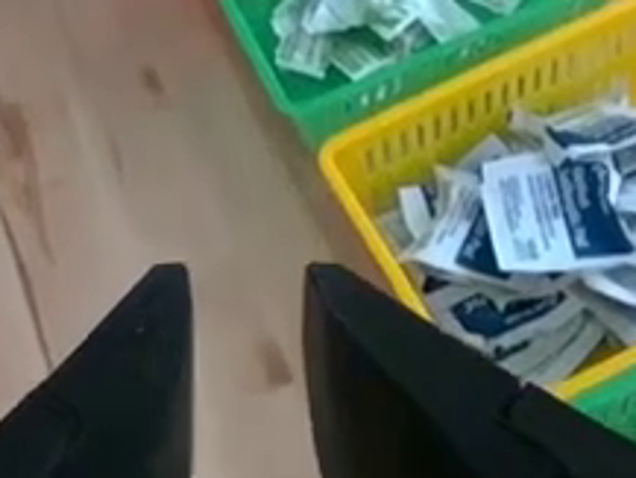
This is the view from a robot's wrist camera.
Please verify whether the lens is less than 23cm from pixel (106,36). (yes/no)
No
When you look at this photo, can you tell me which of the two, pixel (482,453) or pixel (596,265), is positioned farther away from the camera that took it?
Pixel (596,265) lies farther out.
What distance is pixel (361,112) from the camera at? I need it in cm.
36.5cm or so.
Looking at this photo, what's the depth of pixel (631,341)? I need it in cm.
It's roughly 32.9cm from the lens.
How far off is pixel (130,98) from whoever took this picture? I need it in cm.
About 42.4cm from the camera.
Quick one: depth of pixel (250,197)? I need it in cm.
Roughly 39.8cm.
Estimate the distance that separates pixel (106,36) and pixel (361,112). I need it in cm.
approx 14.6cm
